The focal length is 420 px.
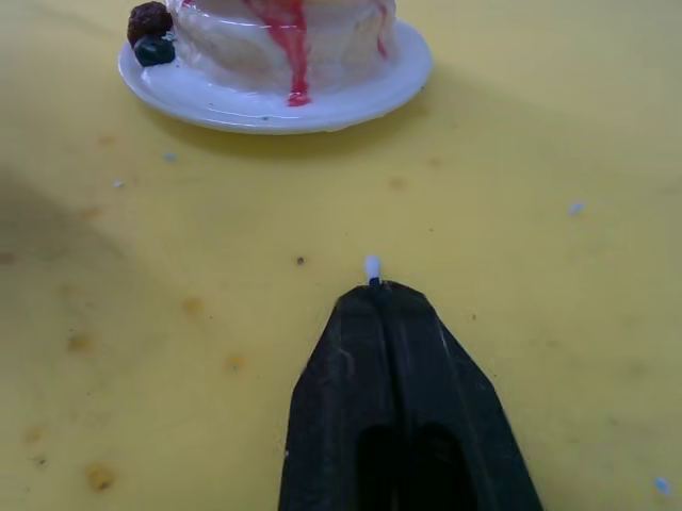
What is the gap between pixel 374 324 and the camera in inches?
3.13

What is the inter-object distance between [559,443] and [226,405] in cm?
6.6

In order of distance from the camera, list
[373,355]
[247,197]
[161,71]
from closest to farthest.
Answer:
[373,355] < [247,197] < [161,71]

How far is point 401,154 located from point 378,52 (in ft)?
0.129

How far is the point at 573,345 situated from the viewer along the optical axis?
3.73 inches

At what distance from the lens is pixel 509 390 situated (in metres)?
0.086

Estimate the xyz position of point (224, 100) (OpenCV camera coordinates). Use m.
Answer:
(-0.038, -0.052, 0.137)

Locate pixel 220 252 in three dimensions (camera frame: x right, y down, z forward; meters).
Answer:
(-0.032, -0.001, 0.110)

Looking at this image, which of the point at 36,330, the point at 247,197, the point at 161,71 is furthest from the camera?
the point at 161,71

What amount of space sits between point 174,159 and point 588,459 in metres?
0.137

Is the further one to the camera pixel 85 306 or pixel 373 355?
pixel 85 306

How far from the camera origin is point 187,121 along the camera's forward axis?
0.136m

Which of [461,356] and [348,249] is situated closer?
[461,356]

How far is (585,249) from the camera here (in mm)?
114

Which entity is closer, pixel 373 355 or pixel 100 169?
pixel 373 355

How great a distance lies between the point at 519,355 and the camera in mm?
92

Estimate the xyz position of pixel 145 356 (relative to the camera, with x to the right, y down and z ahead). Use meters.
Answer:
(-0.042, 0.022, 0.090)

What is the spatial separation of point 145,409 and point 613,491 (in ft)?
0.294

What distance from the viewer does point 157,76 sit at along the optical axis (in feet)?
0.479

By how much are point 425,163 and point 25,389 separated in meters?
0.123

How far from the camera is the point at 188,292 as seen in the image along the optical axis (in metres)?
0.101

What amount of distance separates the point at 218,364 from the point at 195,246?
3.6 centimetres

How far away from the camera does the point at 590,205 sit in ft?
0.413
